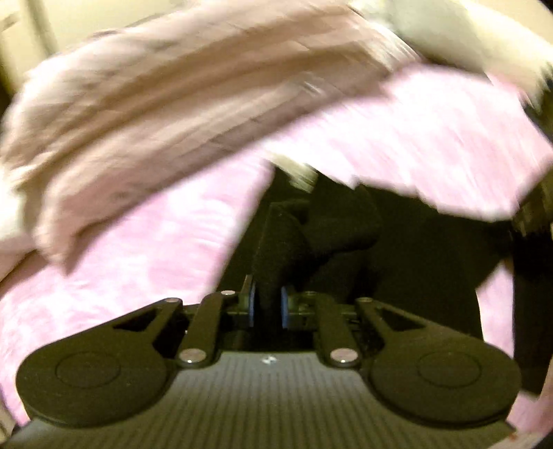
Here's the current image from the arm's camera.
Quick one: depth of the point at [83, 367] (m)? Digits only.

0.05

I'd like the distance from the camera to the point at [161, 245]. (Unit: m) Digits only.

0.29

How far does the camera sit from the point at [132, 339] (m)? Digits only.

0.06

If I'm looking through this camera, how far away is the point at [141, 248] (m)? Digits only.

0.29

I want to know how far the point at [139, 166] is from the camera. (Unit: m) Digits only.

0.33

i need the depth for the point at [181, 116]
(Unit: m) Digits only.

0.33

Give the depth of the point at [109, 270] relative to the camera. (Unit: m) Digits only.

0.28

